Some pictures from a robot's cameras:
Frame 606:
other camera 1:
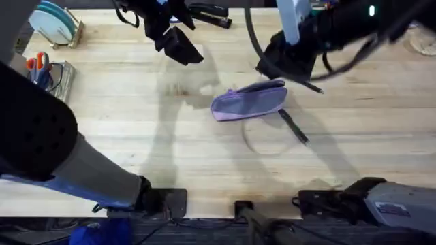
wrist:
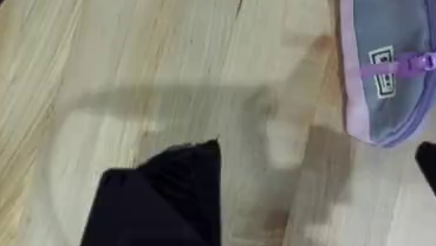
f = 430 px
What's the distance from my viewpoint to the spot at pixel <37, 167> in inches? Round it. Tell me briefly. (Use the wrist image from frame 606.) Estimated at 15 inches.
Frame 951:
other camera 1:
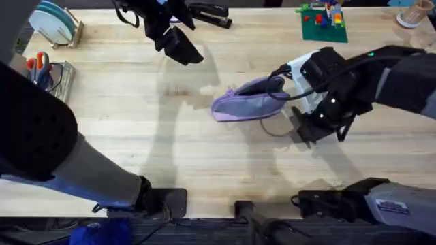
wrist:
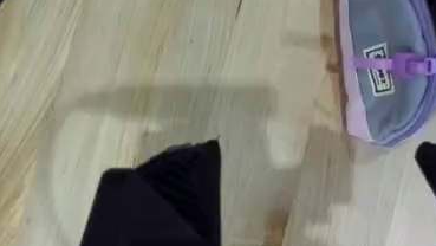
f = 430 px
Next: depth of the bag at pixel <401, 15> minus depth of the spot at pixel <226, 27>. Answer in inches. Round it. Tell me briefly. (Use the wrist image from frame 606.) Approximately -3 inches.
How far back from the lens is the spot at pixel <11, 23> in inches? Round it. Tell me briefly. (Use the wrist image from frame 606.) About 15 inches.
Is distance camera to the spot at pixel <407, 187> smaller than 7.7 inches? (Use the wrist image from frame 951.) no
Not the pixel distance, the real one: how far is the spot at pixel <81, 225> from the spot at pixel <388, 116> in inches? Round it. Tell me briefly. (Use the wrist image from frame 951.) They're about 11 inches apart.
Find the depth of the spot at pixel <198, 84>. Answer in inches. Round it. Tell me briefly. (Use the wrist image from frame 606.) 15 inches or so.
